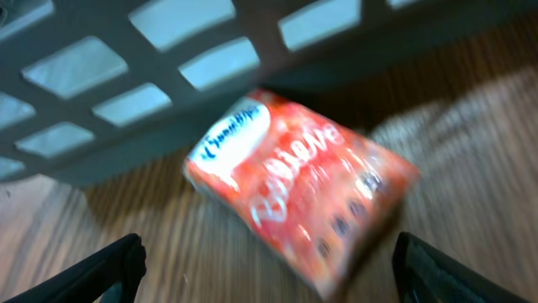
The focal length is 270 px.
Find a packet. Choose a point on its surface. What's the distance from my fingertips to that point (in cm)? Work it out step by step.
Where the fingertips would meet: at (266, 249), depth ≈ 9.5 cm
Packet: at (313, 184), depth ≈ 8.8 cm
Forward = object depth − fingertip depth = 8.8 − 9.5 = -0.7 cm
Right of the fingertips ≈ 1.5 cm
Down from the fingertips ≈ -2.3 cm
Total distance = √(forward² + right² + down²) = √((-0.7)² + 1.5² + (-2.3)²) = 2.8 cm
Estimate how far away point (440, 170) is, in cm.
11.0
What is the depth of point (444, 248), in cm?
9.9
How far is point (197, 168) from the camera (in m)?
0.104
